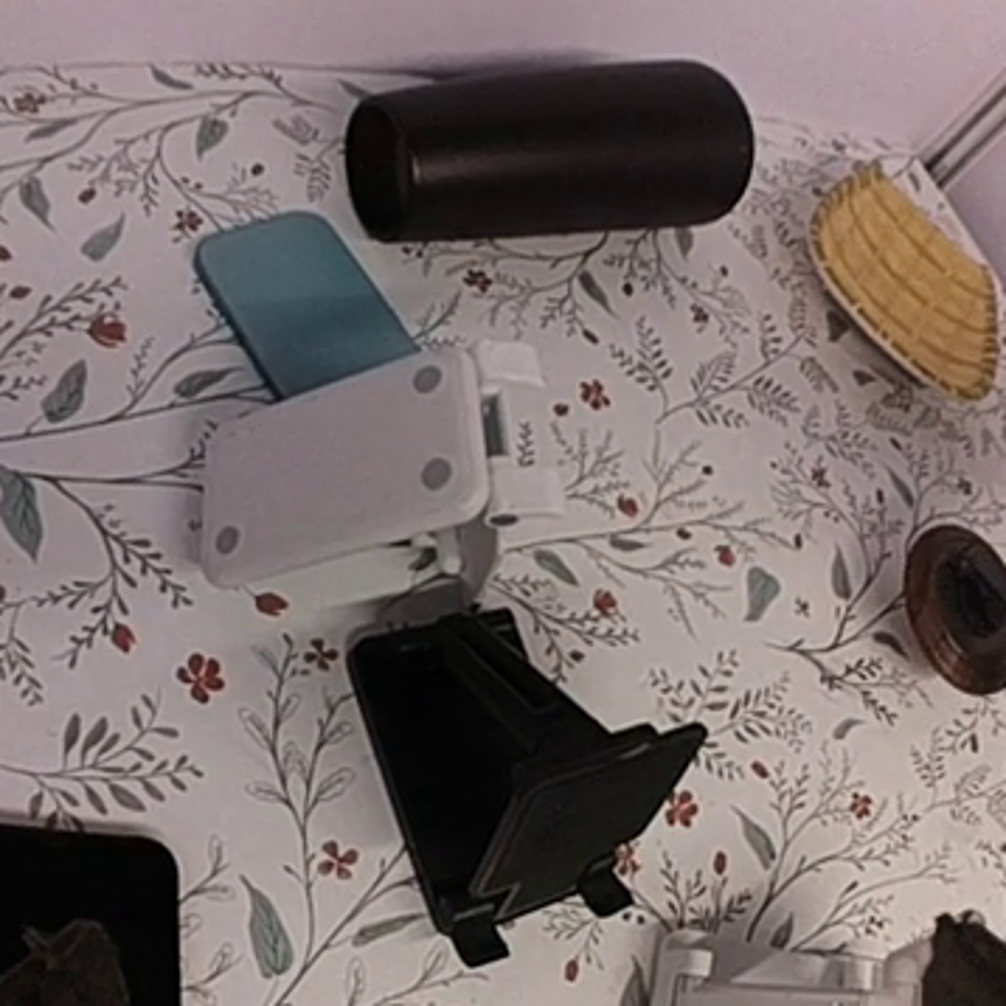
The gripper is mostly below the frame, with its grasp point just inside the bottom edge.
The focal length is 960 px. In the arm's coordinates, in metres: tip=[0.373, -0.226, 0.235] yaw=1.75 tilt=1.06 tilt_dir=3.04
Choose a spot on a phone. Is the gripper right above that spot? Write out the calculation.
Phone: at (285, 279)
Where the gripper would land: (213, 997)
Error right in the image ≈ -0.013 m, ignoring height (the point only appears right of the landing spot because of the viewpoint)
Error up in the image ≈ 0.292 m
Image right, in the arm's axes = (cos(yaw), sin(yaw)) = (cos(1.75), sin(1.75)) = (-0.178, 0.984)
Image up, in the arm's axes = (-sin(yaw), cos(yaw)) = (-0.984, -0.178)
Move = error right * image right + error up * image up = -0.013 * (-0.178, 0.984) + 0.292 * (-0.984, -0.178) = (-0.285, -0.065) m
Target = tip + move = (0.373, -0.226) + (-0.285, -0.065) = (0.088, -0.291) m
Distance to move = sqrt((-0.285)^2 + (-0.065)^2) = 0.292 m
Lined up (within 0.02 m)? 0.292 >= 0.02, so no
